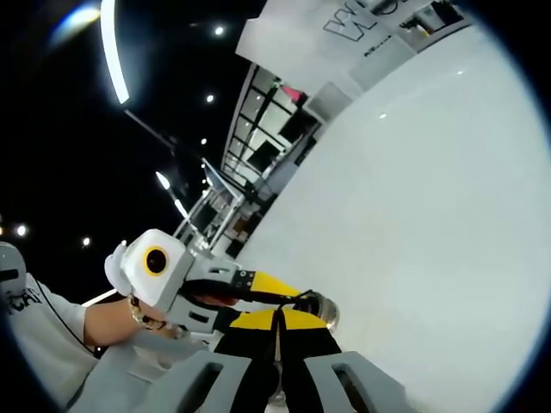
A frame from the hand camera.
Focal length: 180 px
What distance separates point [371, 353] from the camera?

About 3.1 in.

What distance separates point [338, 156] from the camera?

About 15.8 in.

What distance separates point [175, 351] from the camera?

About 9.6 in.

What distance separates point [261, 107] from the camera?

About 129.8 in.

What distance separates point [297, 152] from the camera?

About 83.5 in.

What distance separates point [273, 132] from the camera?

About 149.7 in.

